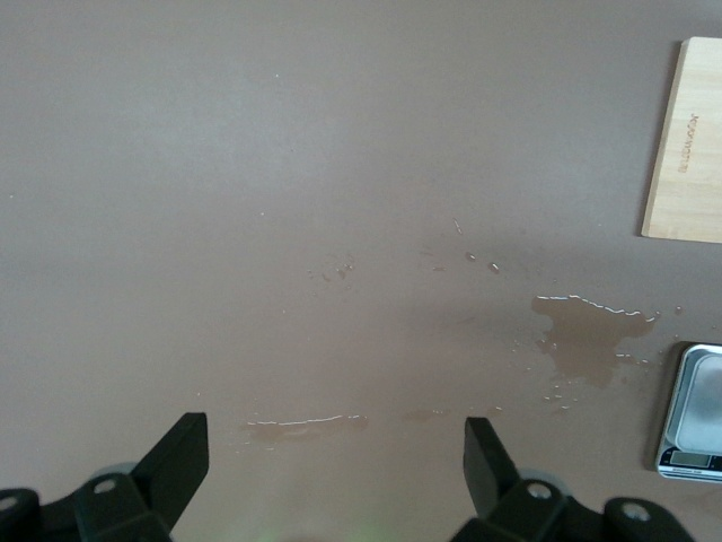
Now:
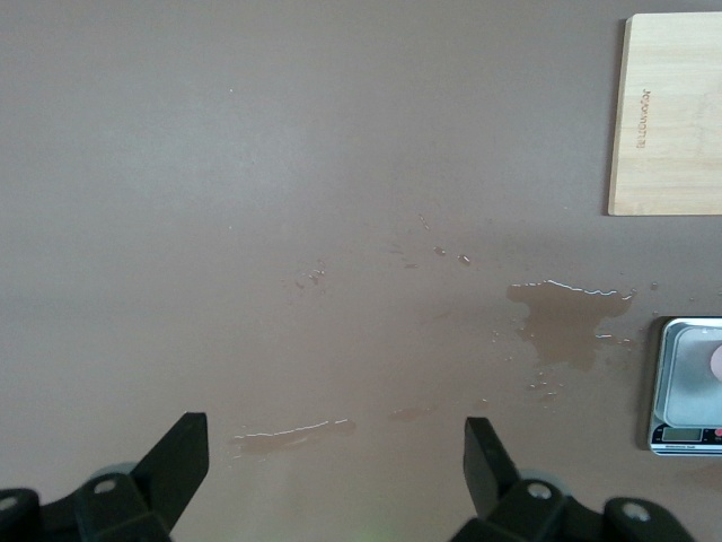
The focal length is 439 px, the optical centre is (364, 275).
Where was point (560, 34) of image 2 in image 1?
[614, 50]
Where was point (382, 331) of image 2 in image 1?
[405, 331]
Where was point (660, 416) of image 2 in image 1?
[671, 439]
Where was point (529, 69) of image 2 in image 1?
[579, 83]
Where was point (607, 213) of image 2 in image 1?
[640, 234]
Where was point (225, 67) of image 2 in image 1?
[273, 51]
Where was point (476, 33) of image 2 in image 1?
[530, 41]
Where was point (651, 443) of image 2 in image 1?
[659, 464]
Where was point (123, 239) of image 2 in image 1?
[152, 216]
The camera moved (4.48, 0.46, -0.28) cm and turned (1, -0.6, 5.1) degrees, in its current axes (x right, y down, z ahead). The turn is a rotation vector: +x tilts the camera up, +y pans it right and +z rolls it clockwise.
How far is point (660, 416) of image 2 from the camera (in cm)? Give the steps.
Match in image 1: (671, 439)
Lens distortion: small
With the camera's turn undone = (671, 439) rotated by (-1, 0.6, -5.1) degrees = (694, 420)
Parallax in x = 694 - 660 = 34 px
Pixels from centre = 694 - 364 = 330 px
Depth = (focal length · move right - pixels from centre · move ahead) / parallax = (439 · 4.48 - 330 · (-0.28)) / 34 = (1966.72 - (-92.4)) / 34 = 2059.12 / 34 = 60.6 cm
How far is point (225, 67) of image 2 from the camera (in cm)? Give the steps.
Match in image 1: (273, 51)
Lens distortion: small
With the camera's turn undone = (273, 51) rotated by (-1, 0.6, -5.1) degrees = (260, 70)
Parallax in x = 260 - 225 = 35 px
Pixels from centre = 260 - 364 = -104 px
Depth = (focal length · move right - pixels from centre · move ahead) / parallax = (439 · 4.48 - (-104) · (-0.28)) / 35 = (1966.72 - 29.12) / 35 = 1937.6 / 35 = 55.4 cm
